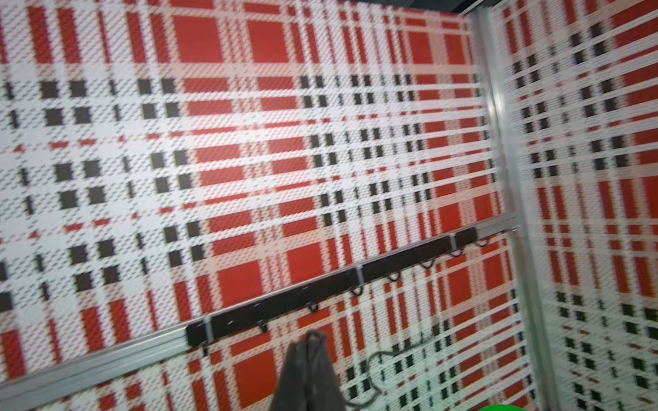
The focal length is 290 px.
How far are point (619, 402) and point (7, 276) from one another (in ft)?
3.61

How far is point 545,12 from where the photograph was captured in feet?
2.08

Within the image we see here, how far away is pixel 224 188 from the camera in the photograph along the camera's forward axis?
44.0cm

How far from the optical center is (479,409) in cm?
71.2

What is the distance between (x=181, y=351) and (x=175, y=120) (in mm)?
305

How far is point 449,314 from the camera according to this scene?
0.68 meters

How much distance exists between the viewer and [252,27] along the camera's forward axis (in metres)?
0.47

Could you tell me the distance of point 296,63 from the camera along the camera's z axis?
1.656 ft

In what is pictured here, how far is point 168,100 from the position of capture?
0.40 meters

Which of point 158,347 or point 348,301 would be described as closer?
point 158,347

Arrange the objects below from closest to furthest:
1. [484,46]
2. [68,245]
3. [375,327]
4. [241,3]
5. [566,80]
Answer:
[68,245] < [241,3] < [375,327] < [566,80] < [484,46]

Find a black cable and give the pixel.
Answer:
[378,398]

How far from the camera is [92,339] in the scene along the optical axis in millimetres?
357

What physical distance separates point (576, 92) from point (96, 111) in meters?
0.87

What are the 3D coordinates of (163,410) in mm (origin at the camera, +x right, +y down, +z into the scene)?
(-238, 273, 400)

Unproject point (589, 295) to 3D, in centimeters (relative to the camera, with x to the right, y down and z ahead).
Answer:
(55.8, 18.1, 67.7)

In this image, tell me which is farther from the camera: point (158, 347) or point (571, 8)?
point (571, 8)

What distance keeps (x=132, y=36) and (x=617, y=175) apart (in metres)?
0.88
